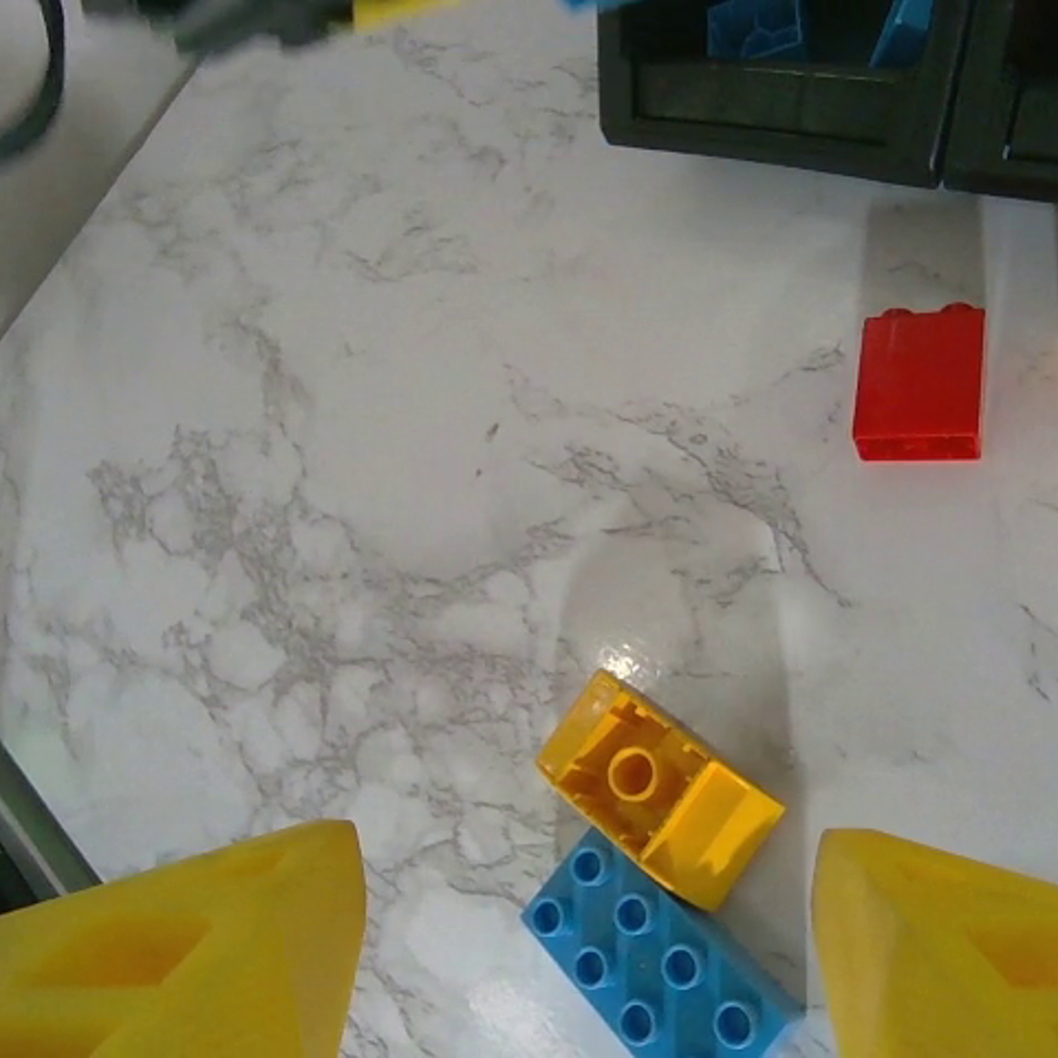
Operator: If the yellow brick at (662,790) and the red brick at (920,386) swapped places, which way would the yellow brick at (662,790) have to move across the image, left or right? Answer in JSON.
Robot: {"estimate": "right"}
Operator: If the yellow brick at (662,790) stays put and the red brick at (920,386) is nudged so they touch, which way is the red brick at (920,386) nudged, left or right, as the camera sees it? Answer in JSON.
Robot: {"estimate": "left"}
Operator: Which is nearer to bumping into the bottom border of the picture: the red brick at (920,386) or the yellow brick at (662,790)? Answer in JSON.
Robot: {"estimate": "the yellow brick"}
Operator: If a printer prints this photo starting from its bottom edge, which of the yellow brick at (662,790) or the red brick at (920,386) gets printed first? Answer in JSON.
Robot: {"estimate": "the yellow brick"}
